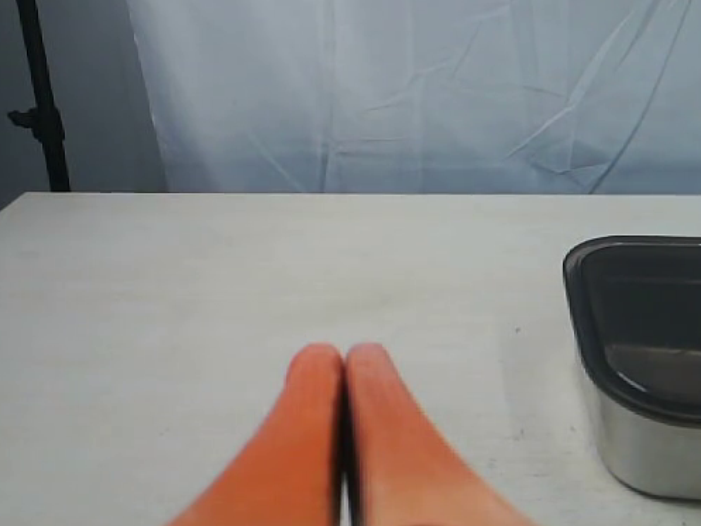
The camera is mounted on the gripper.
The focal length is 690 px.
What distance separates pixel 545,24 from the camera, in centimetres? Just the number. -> 71.1
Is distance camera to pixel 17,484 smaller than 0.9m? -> Yes.
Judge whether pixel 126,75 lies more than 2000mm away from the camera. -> No.
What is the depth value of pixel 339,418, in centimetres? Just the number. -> 9.6
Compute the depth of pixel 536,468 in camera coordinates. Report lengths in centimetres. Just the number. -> 39.4
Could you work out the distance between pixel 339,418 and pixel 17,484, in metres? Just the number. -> 0.367
